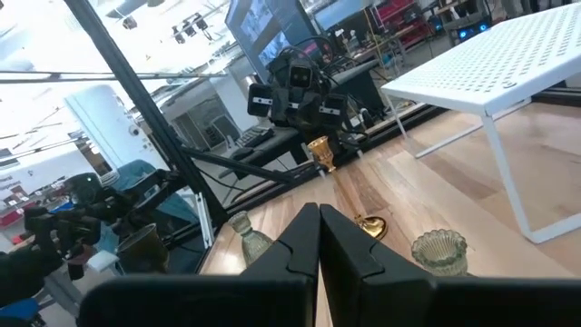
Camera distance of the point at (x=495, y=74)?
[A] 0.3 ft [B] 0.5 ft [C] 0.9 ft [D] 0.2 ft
[C] 0.9 ft
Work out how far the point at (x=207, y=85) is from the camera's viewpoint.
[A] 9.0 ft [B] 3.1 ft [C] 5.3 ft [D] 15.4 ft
[D] 15.4 ft
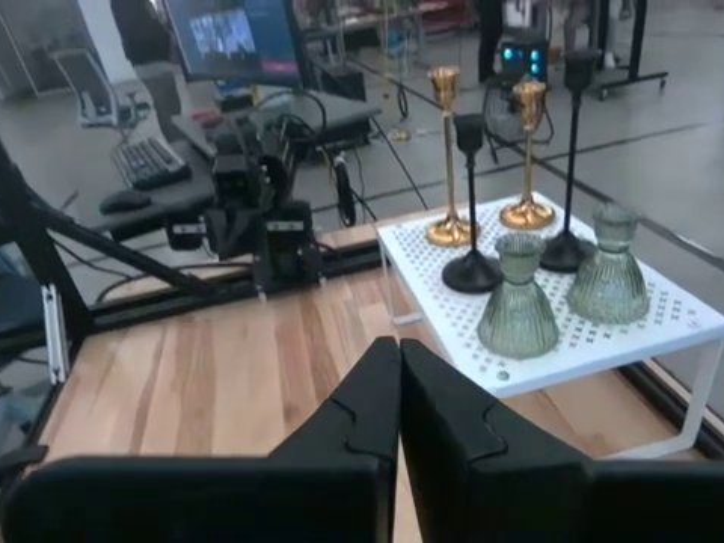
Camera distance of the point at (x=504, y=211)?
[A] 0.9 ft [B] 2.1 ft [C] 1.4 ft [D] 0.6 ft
[B] 2.1 ft
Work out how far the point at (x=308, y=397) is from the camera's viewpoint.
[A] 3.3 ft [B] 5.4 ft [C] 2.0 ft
[C] 2.0 ft
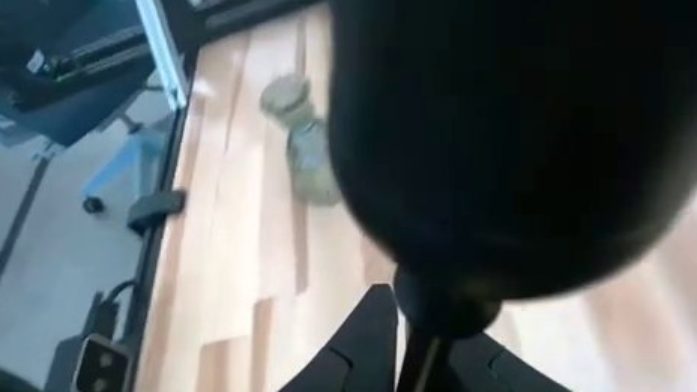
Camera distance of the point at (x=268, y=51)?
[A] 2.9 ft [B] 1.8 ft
[B] 1.8 ft
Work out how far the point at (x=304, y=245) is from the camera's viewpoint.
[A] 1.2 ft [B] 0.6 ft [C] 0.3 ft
[A] 1.2 ft
